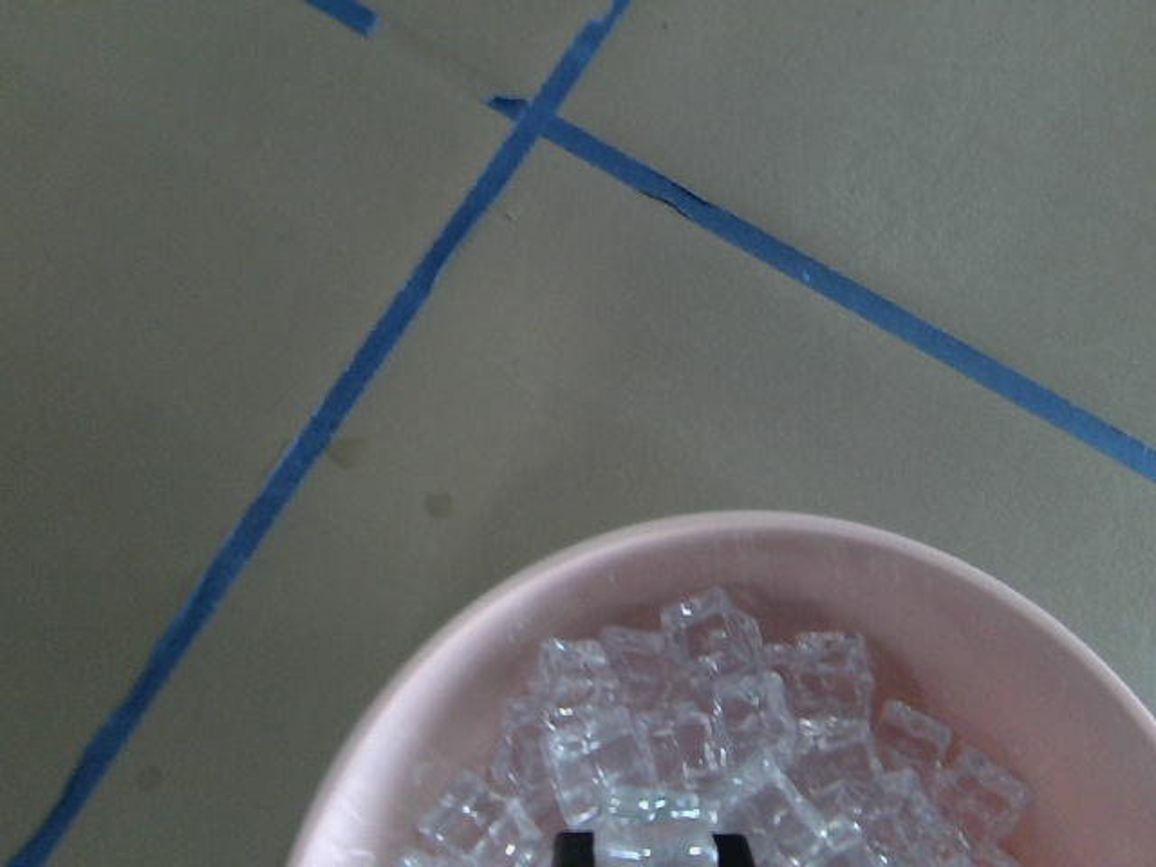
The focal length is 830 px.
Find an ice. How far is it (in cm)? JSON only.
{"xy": [716, 636], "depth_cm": 23.0}
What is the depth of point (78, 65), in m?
0.31
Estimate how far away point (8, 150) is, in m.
0.30
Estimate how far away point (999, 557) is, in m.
0.28
